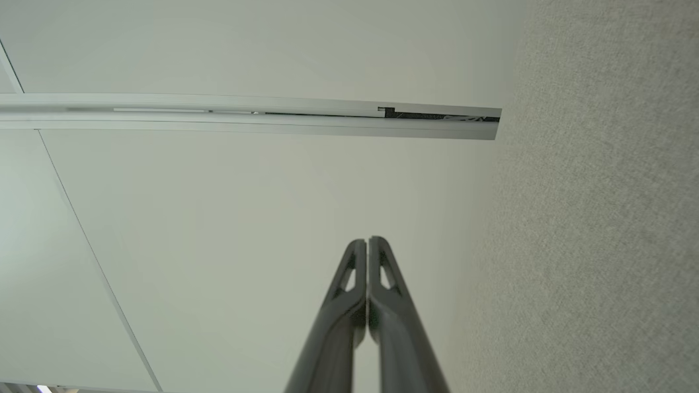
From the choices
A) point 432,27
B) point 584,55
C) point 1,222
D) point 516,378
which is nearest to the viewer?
point 584,55

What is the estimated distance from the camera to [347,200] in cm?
75.9

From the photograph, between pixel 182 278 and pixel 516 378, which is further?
pixel 182 278

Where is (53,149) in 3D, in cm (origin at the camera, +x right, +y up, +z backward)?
(-65.8, 10.3, -73.9)

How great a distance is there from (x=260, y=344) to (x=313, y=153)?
0.62 meters

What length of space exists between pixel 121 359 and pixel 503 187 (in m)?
1.21

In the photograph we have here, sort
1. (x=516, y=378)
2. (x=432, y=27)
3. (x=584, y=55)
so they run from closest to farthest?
(x=584, y=55) → (x=516, y=378) → (x=432, y=27)

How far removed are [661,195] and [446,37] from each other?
1.817 feet

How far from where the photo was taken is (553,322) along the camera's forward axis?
8.47 inches

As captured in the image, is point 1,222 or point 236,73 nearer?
point 236,73

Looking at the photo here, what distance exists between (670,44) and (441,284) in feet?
2.51

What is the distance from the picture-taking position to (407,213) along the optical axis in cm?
76.2

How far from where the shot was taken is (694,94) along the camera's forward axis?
0.13 meters

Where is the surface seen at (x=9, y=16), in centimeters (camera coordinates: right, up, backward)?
(-65.5, 34.7, -63.7)

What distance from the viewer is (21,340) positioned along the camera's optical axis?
3.181 ft

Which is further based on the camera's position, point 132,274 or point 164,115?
point 132,274

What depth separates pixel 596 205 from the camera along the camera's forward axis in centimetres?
18.5

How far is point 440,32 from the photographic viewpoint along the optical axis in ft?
2.00

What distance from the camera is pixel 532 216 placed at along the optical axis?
26.0cm

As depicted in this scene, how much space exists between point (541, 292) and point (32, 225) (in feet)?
3.50

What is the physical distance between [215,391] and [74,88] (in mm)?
950

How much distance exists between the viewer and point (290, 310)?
2.978ft

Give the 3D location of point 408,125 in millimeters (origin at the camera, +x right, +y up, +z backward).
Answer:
(122, 148, -685)
